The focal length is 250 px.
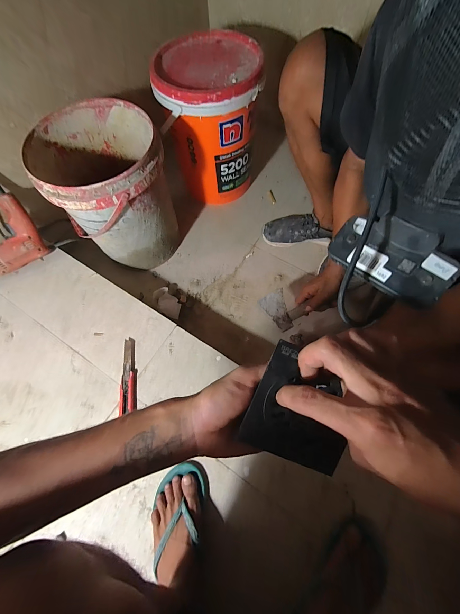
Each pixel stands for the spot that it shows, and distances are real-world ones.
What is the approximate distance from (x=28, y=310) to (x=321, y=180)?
875mm

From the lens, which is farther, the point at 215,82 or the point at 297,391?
the point at 215,82

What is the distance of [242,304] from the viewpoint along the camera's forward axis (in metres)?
0.809

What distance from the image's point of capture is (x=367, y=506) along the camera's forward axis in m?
0.495

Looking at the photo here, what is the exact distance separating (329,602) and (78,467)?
528 millimetres

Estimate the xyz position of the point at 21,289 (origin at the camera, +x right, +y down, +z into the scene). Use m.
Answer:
(-0.605, -0.051, 0.720)

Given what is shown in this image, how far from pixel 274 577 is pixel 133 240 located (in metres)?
0.819

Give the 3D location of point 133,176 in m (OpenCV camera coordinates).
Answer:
(-0.217, -0.293, 0.557)

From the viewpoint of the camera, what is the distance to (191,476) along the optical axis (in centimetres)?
51.6

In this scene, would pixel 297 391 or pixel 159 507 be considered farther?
pixel 159 507

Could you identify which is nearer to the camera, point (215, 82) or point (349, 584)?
point (349, 584)

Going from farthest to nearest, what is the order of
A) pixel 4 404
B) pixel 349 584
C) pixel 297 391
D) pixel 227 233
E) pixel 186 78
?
pixel 227 233 > pixel 186 78 > pixel 4 404 > pixel 349 584 > pixel 297 391

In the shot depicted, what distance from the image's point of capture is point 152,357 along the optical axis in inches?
24.78

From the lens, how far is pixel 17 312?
2.279 feet

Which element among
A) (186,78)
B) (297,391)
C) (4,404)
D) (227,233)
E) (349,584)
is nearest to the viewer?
(297,391)

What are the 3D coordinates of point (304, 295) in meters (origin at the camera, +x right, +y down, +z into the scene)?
(0.195, -0.029, 0.651)

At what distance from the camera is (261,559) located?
1.550ft

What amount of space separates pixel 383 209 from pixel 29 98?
89.3 centimetres

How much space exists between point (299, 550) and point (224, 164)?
100.1 centimetres

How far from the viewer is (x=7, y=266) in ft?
2.315

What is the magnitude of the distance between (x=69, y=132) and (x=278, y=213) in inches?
27.25

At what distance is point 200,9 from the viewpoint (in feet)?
3.022

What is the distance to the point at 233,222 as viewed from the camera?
92.7 centimetres
